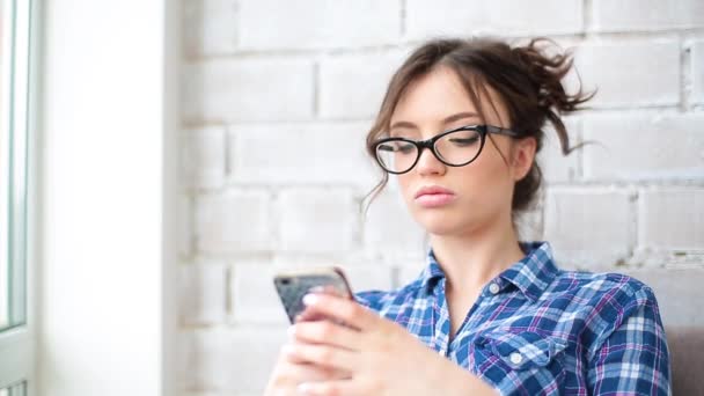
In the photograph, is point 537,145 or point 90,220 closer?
point 537,145

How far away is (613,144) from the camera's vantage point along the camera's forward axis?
3.25ft

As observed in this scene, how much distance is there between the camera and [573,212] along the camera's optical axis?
101 cm

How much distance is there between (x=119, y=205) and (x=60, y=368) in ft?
0.99

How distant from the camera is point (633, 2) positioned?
985 mm

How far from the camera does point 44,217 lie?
1075 mm

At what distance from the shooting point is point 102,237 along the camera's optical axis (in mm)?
1063

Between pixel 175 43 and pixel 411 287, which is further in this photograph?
pixel 175 43

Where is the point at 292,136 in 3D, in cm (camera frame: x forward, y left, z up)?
(111, 10, 11)

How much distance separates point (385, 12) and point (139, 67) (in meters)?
0.43

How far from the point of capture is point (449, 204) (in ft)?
2.55

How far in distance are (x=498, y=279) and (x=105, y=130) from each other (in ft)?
2.26

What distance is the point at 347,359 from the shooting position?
57 cm

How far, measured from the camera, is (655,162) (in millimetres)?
973

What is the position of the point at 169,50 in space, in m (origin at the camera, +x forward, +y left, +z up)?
(1.09, 0.32, 0.26)

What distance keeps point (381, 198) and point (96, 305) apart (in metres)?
0.52

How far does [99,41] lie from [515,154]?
28.2 inches

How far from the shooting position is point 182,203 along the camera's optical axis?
114 centimetres

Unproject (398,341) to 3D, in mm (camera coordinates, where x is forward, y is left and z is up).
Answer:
(587, -44, -134)

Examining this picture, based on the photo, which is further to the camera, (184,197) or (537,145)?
(184,197)

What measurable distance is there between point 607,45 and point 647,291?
1.37ft
